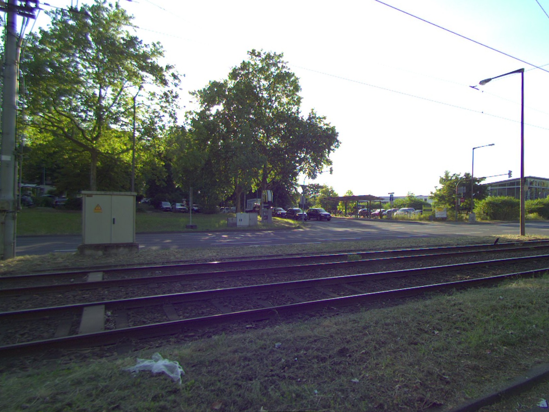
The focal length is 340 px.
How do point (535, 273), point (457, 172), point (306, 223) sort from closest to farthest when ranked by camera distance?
1. point (535, 273)
2. point (306, 223)
3. point (457, 172)

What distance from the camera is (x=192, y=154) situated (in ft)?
99.4

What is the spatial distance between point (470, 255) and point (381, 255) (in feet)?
9.95

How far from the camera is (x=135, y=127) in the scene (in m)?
27.5

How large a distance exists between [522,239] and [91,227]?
19125mm

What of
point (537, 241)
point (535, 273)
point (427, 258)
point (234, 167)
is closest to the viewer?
point (535, 273)

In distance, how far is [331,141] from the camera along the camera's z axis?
38.9 meters

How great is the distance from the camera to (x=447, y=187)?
50268 mm

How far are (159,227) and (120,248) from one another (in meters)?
16.5

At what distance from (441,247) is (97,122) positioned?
957 inches

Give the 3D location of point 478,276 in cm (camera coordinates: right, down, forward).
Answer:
(445, 147, 710)

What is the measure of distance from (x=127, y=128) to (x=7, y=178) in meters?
19.9

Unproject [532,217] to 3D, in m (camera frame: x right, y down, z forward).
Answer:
(42.36, 1.76, 53.11)

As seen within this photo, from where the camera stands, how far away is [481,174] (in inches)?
1610

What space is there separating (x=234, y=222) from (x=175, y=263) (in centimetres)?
2058

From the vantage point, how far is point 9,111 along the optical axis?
9320 millimetres

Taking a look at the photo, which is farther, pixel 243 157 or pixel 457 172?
pixel 457 172

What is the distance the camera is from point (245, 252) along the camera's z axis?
11090 mm

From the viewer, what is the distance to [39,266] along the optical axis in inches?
339

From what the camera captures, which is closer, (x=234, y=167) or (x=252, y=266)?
(x=252, y=266)

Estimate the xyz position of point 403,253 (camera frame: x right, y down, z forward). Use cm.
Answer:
(468, 165, 1197)

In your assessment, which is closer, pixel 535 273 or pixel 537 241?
pixel 535 273

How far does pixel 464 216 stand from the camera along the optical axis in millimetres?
49272
